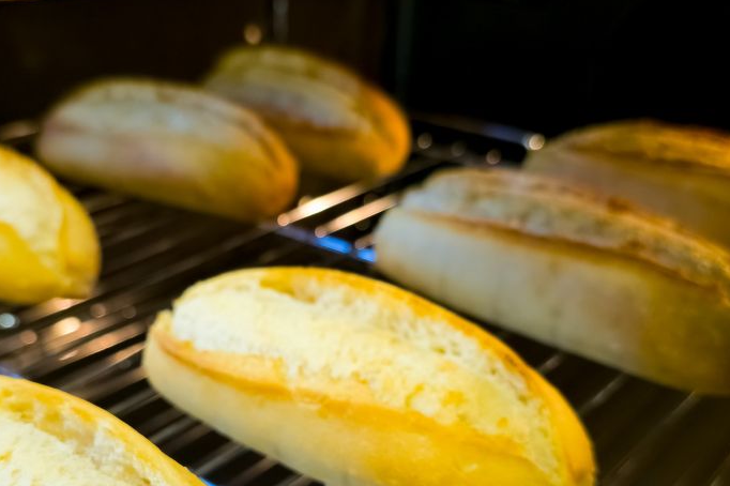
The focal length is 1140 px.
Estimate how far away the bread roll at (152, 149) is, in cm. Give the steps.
Edge pixels: (43, 119), (298, 180)
Actual size ≈ 10.4 cm
Size in the image = √((298 − 43)² + (180 − 119)²) = 262 px
Depth = focal length × actual size ÷ size in the image = 1140 × 10.4 ÷ 262 = 45.3 cm
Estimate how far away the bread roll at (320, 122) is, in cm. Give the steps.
Edge pixels: (230, 48), (396, 173)
Actual size ≈ 8.8 cm
Size in the image = √((396 − 230)² + (173 − 48)²) = 208 px
Depth = focal length × actual size ÷ size in the image = 1140 × 8.8 ÷ 208 = 48.2 cm
